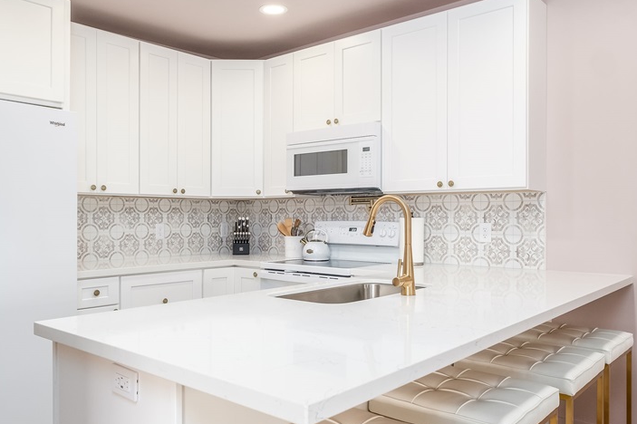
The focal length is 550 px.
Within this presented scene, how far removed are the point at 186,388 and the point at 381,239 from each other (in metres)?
2.50

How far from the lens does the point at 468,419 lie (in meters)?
1.49

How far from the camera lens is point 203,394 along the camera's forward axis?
4.09 ft

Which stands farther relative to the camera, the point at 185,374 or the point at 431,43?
the point at 431,43

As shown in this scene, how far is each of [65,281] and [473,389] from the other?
2043mm

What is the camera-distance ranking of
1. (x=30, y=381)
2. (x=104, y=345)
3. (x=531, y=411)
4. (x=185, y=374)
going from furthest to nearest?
(x=30, y=381), (x=531, y=411), (x=104, y=345), (x=185, y=374)

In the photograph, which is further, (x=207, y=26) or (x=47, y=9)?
(x=207, y=26)

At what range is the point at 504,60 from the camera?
9.36 feet

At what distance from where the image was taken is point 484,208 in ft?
10.5

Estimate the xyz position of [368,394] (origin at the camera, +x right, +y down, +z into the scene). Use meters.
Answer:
(0.09, 0.33, 1.00)

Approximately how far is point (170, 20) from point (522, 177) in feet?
7.79

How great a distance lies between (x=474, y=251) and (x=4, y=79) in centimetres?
266

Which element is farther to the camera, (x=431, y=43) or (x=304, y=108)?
(x=304, y=108)

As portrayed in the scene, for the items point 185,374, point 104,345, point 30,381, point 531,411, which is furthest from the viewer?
point 30,381

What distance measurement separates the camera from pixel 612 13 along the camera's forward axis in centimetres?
278

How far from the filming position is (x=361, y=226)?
370 cm

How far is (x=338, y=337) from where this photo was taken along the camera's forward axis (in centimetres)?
133

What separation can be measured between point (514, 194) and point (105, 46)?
2.59m

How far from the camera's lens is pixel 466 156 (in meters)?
2.96

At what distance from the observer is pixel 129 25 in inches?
143

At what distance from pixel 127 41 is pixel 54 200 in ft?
4.25

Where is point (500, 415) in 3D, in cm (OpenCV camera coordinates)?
(50, 56, 149)

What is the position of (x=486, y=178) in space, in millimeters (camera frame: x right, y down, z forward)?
(878, -172, 2888)
